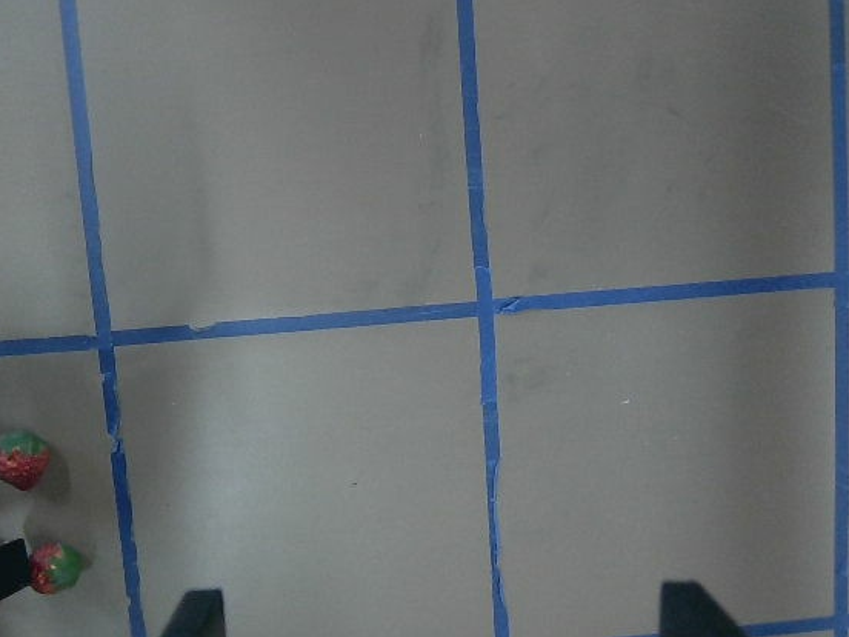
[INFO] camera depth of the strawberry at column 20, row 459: 0.430 metres
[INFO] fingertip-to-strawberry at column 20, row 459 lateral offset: left: 0.234 metres
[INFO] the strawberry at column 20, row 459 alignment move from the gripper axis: left: 0.234 metres, down: 0.039 metres
